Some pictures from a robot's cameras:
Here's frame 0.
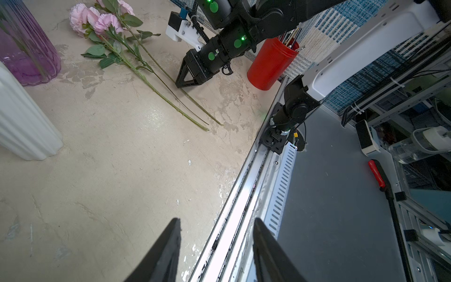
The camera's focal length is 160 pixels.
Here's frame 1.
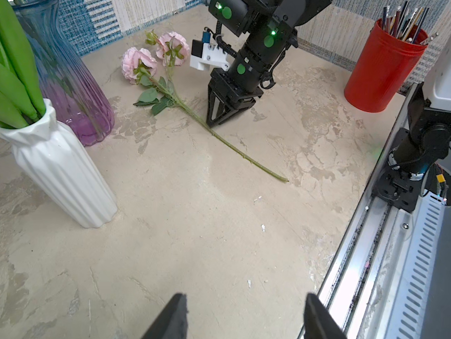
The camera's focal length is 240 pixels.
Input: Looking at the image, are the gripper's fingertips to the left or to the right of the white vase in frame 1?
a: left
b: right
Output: b
